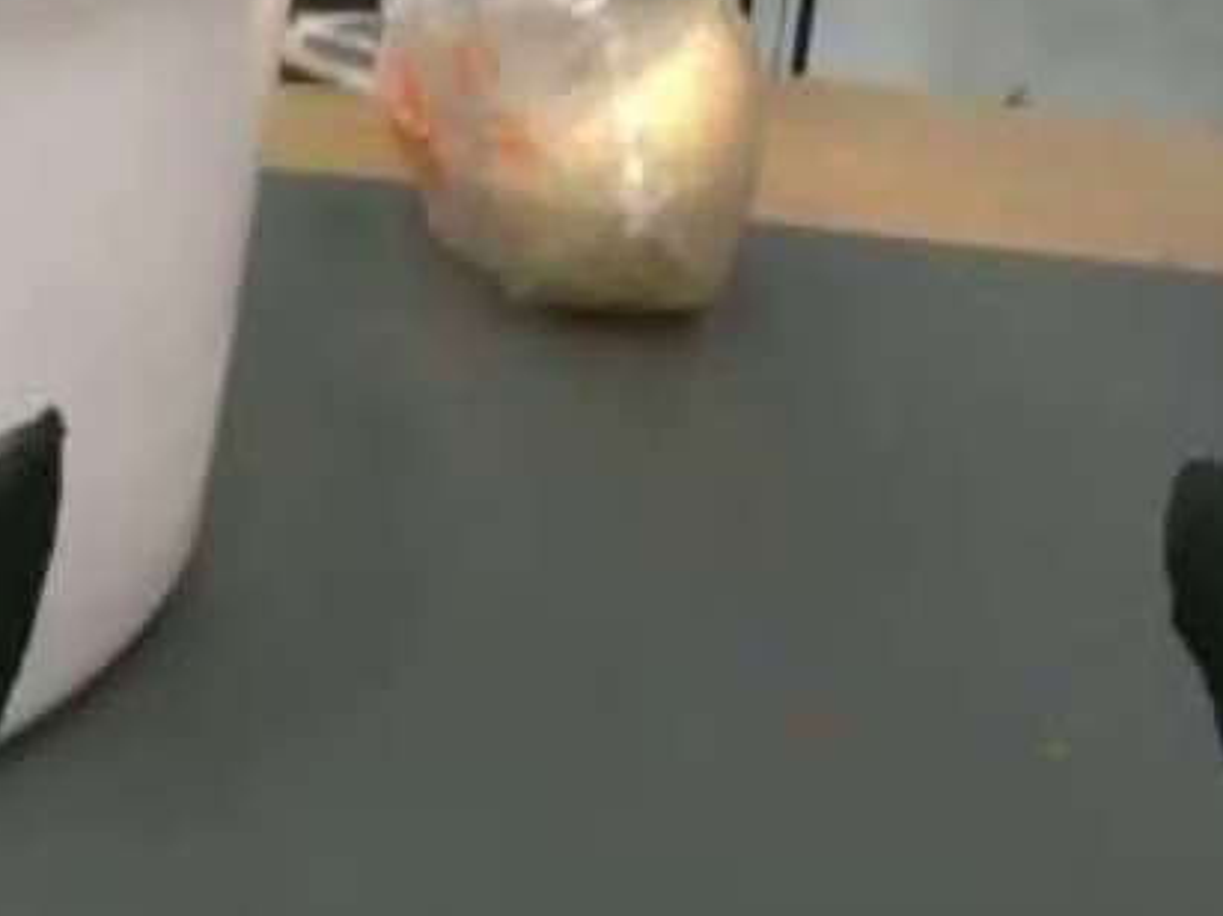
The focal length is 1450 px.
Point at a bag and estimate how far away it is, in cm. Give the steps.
Location: (563, 57)
Edges: (385, 104), (760, 104)
Apparent size = 760 - 385 = 375 px
True size ≈ 10.2 cm
Distance from the camera = focal length * true size / apparent size = 1450 * 10.2 / 375 = 39.4 cm
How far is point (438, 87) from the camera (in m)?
0.38
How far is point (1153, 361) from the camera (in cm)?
42.0
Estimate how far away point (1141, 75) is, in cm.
320.4
